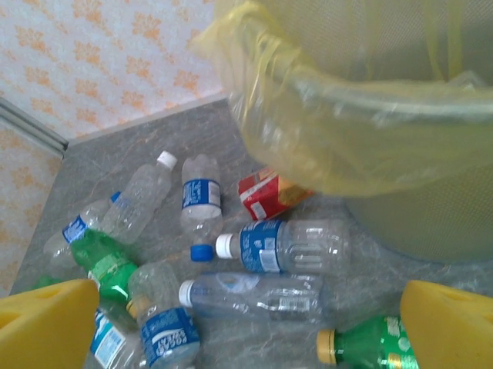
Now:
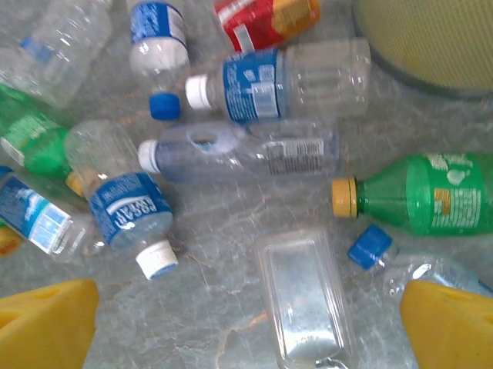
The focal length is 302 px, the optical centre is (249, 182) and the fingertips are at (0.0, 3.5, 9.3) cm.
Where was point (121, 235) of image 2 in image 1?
[159, 360]
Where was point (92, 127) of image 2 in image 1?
[149, 269]
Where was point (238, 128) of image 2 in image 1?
[250, 280]
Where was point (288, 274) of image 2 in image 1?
out of view
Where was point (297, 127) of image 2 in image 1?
[292, 285]
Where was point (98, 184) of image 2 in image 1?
[148, 316]
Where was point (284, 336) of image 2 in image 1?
out of view
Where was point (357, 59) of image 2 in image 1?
[331, 238]
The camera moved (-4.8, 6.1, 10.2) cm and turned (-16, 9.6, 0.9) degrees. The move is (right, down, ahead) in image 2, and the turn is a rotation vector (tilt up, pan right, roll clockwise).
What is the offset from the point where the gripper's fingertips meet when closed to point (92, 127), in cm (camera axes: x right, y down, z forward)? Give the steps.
Match in image 1: (149, 269)
Lens distortion: small
Corrected for the turn = (149, 269) rotated by (16, -9.6, -0.9) degrees = (95, 187)
Parallax in y = 187 - 127 = 60 px
Pixels from centre = 187 - 182 = 5 px
Depth = (focal length · move down - pixels from centre · move ahead) / parallax = (302 · 6.1 - 5 · 10.2) / 60 = (1842.2 - 51) / 60 = 1791.2 / 60 = 29.9 cm
Right of the camera ≈ -15.8 cm
Down from the camera ≈ -5.4 cm
Offset = (right, down, depth) - fingertips = (-15.8, -5.4, 29.9) - (0.0, 3.5, 9.3) = (-15.8, -8.9, 20.6) cm
Between the fingers? no
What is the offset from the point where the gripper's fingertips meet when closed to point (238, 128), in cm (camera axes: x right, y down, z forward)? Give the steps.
Match in image 1: (250, 280)
Lens distortion: small
Corrected for the turn = (250, 280) rotated by (16, -9.6, -0.9) degrees = (201, 193)
Parallax in y = 193 - 128 = 65 px
Pixels from centre = 193 - 182 = 11 px
Depth = (focal length · move down - pixels from centre · move ahead) / parallax = (302 · 6.1 - 11 · 10.2) / 65 = (1842.2 - 112.2) / 65 = 1730 / 65 = 26.6 cm
Right of the camera = (x - centre x) · depth / focal length = (238 - 249) · 26.6 / 302 = -1.0 cm
Down from the camera = (y - centre y) · depth / focal length = (128 - 182) · 26.6 / 302 = -4.8 cm
Offset = (right, down, depth) - fingertips = (-1.0, -4.8, 26.6) - (0.0, 3.5, 9.3) = (-1.0, -8.3, 17.3) cm
Between the fingers? no
